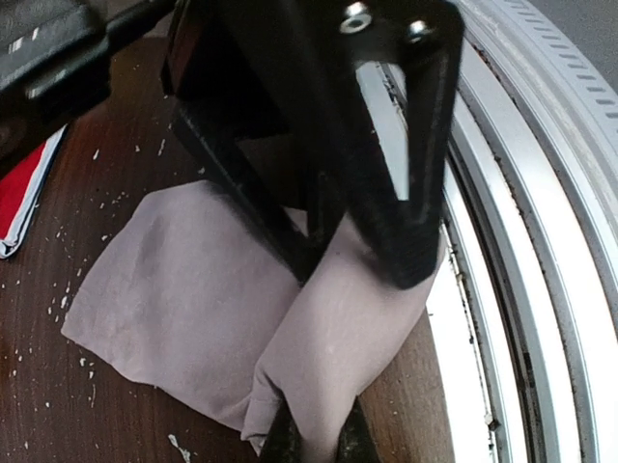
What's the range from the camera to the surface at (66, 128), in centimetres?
21.6 centimetres
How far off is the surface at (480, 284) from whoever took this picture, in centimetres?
13.1 centimetres
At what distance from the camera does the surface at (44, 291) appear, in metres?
0.150 metres
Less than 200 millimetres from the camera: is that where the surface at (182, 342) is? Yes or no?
yes
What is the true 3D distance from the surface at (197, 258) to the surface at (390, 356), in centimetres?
8.7 centimetres
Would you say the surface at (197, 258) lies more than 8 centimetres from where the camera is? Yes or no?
yes
